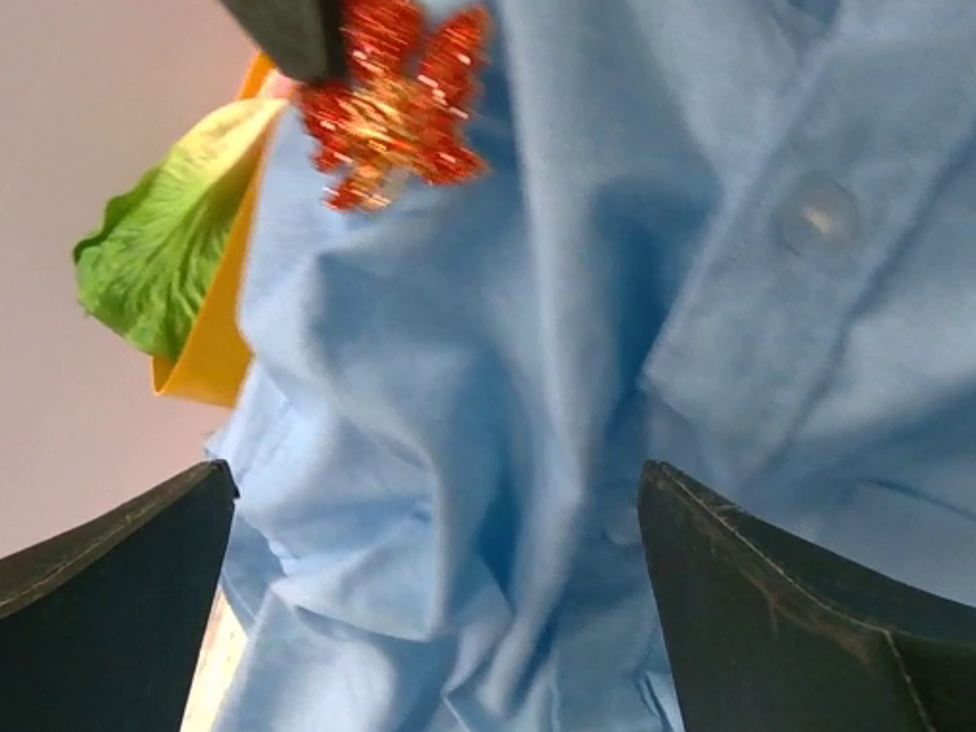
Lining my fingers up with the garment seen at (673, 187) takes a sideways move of 4 cm right.
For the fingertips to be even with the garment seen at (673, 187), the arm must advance 3 cm.
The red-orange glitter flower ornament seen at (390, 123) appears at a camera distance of 14 cm.
